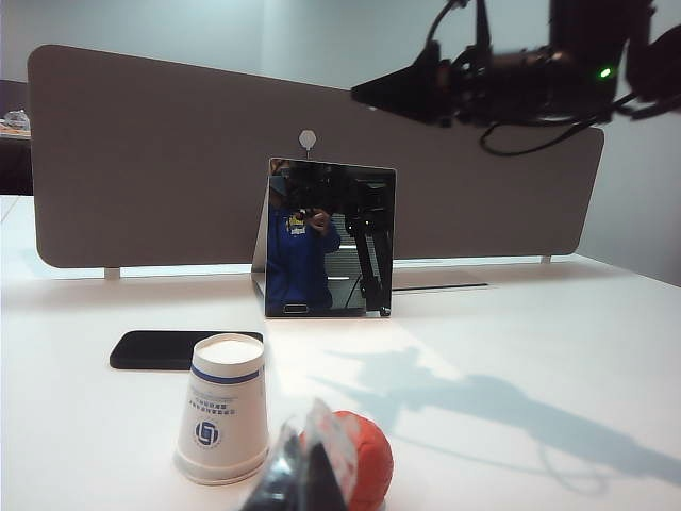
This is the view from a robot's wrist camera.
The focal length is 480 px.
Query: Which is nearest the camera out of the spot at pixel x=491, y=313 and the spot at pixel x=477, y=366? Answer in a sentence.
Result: Comparing how far the spot at pixel x=491, y=313 and the spot at pixel x=477, y=366 are from the camera, the nearer is the spot at pixel x=477, y=366.
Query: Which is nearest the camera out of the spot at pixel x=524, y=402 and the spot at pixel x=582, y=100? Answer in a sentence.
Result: Comparing how far the spot at pixel x=524, y=402 and the spot at pixel x=582, y=100 are from the camera, the nearer is the spot at pixel x=582, y=100.
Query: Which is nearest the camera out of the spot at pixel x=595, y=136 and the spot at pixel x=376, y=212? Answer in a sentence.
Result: Comparing how far the spot at pixel x=595, y=136 and the spot at pixel x=376, y=212 are from the camera, the nearer is the spot at pixel x=376, y=212.
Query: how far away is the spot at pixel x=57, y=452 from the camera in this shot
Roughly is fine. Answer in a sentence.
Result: The camera is separated from the spot at pixel x=57, y=452 by 15 in.
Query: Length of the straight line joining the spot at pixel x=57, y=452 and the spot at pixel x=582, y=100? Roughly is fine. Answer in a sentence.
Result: The straight-line distance between the spot at pixel x=57, y=452 and the spot at pixel x=582, y=100 is 19 in.
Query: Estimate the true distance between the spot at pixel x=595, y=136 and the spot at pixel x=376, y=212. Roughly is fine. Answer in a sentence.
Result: A string stretched from the spot at pixel x=595, y=136 to the spot at pixel x=376, y=212 would measure 29 in.
